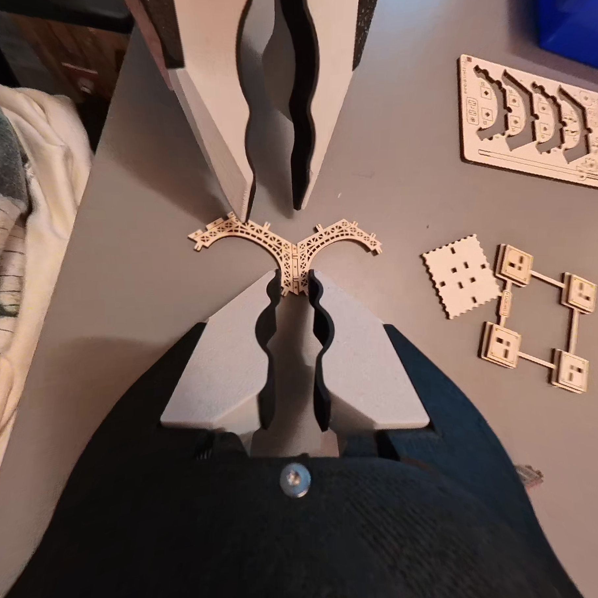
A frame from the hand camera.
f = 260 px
I want the one farther from the camera, point (122,353) or point (450,396).
Point (122,353) is more distant.
Tell me which of point (545,425) and point (443,430) sits nearer to the lens.
Point (443,430) is in front.
Point (297,227) and point (233,528): which of them is farther from the lens?
point (297,227)
Need depth of point (135,134) from the camera.
Close to 14.8 cm.
